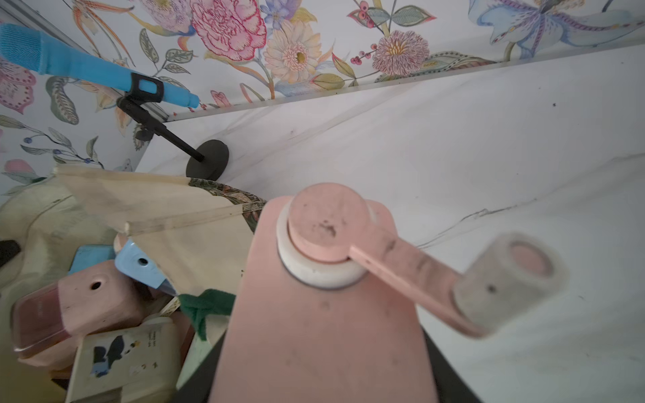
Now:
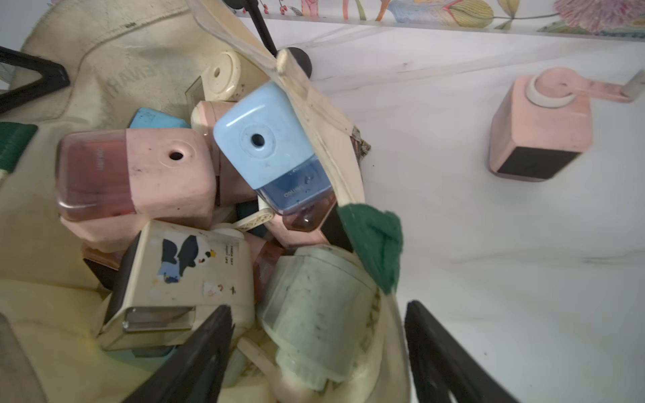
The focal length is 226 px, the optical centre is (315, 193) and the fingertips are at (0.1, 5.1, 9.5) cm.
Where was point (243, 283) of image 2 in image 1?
[165, 356]
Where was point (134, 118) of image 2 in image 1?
[75, 256]
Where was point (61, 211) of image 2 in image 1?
[18, 354]
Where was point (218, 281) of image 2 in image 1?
[141, 362]
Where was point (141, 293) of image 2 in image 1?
[78, 391]
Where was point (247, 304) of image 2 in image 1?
[169, 371]
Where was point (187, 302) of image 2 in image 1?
[115, 385]
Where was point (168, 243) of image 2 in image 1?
[98, 349]
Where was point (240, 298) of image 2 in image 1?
[161, 369]
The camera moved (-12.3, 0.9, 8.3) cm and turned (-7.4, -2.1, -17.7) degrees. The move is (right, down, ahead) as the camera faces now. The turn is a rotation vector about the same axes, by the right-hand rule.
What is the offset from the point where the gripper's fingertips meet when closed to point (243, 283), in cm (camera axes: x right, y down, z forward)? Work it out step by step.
Match in image 1: (165, 356)
Lens distortion: small
Corrected for the turn = (165, 356) rotated by (7.4, 2.1, 17.7) degrees = (152, 267)
Disparity in x = 152 − 243 = -91 px
Pixels from centre = 152 − 315 = -163 px
Depth = (focal length × move right − pixels from centre × move ahead) ÷ disparity = (226 × (-12.3) − (-163) × 8.3) ÷ (-91) = (-2779.8 − (-1352.9)) ÷ (-91) = -1426.9 ÷ (-91) = 15.7 cm
Right of the camera ≈ -5.0 cm
Down from the camera ≈ 5.9 cm
From the fingertips = (right, down, depth) − fingertips = (-5.0, 5.9, 15.7) − (0.1, 5.1, 9.5) = (-5.1, 0.8, 6.2) cm
Between the fingers? no
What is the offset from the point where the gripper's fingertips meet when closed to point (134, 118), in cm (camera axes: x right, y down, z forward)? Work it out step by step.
Match in image 1: (75, 256)
Lens distortion: small
Corrected for the turn = (75, 256) rotated by (7.4, 2.1, 17.7) degrees = (90, 154)
Disparity in x = 90 − 134 = -44 px
Pixels from centre = 90 − 315 = -225 px
Depth = (focal length × move right − pixels from centre × move ahead) ÷ disparity = (226 × (-12.3) − (-225) × 8.3) ÷ (-44) = (-2779.8 − (-1867.5)) ÷ (-44) = -912.3 ÷ (-44) = 20.7 cm
Right of the camera ≈ -16.6 cm
Down from the camera ≈ -6.3 cm
From the fingertips = (right, down, depth) − fingertips = (-16.6, -6.3, 20.7) − (0.1, 5.1, 9.5) = (-16.7, -11.4, 11.2) cm
Between the fingers? no
